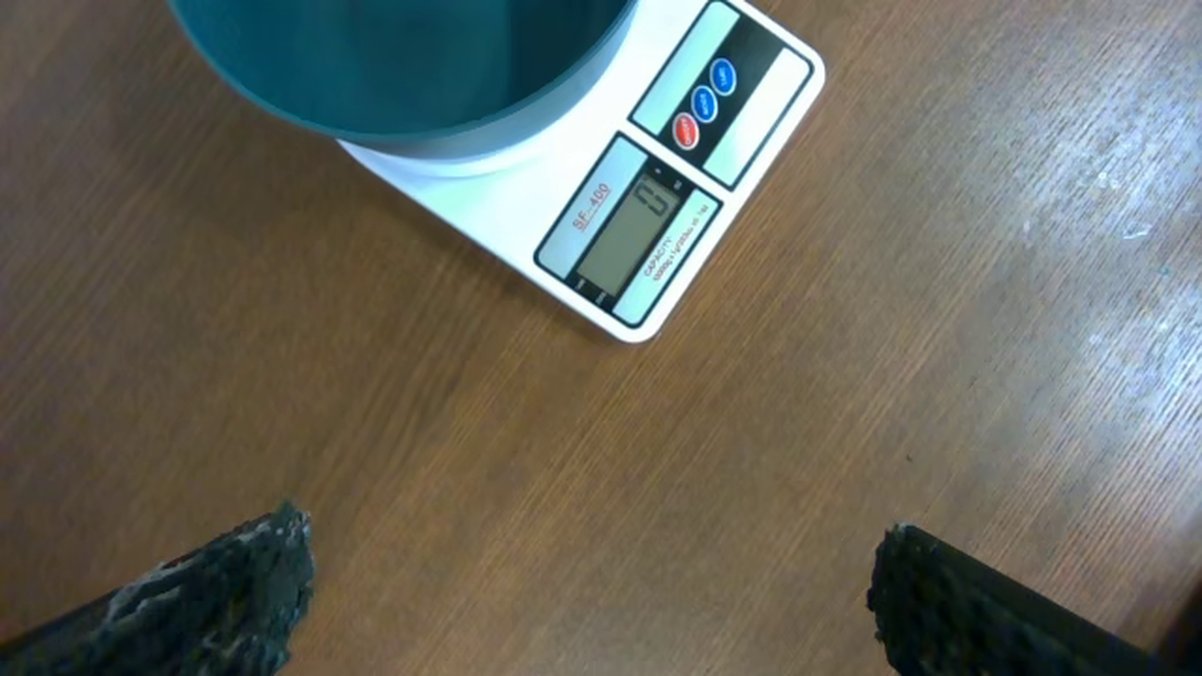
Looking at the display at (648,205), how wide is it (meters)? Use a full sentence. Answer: In reality, the display at (648,205) is 0.02 meters wide.
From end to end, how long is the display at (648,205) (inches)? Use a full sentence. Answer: The physical length of the display at (648,205) comes to roughly 2 inches.
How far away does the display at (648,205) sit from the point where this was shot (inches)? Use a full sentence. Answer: From the lens, the display at (648,205) is about 10 inches away.
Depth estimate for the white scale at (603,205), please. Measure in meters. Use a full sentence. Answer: From where the picture was taken, the white scale at (603,205) is about 0.26 meters away.
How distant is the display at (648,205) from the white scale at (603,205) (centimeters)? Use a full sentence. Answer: A straight line from the white scale at (603,205) to the display at (648,205) would be 2 centimeters long.
